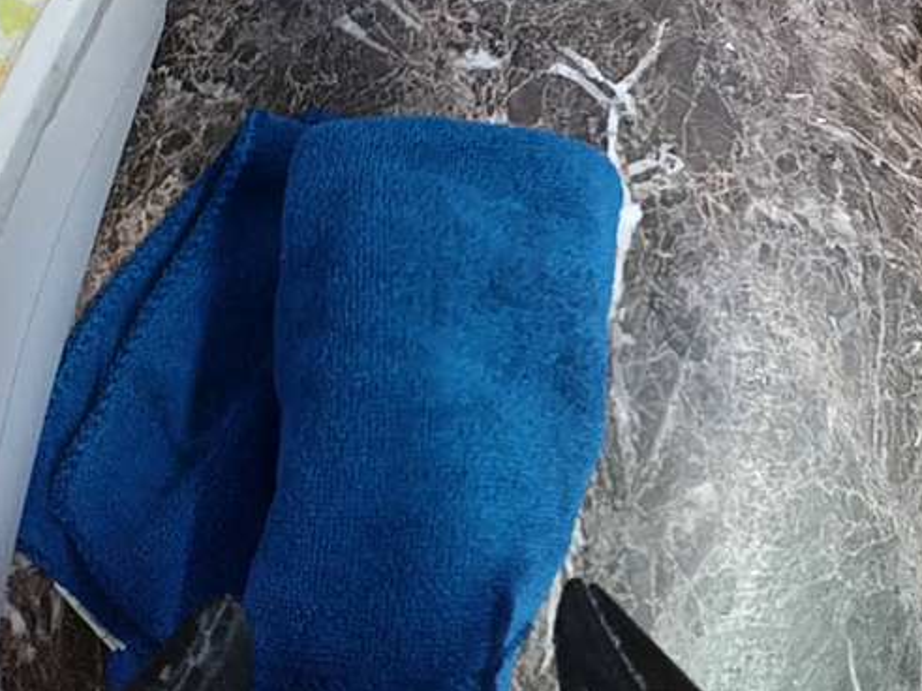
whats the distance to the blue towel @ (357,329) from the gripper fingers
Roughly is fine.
about 51 mm

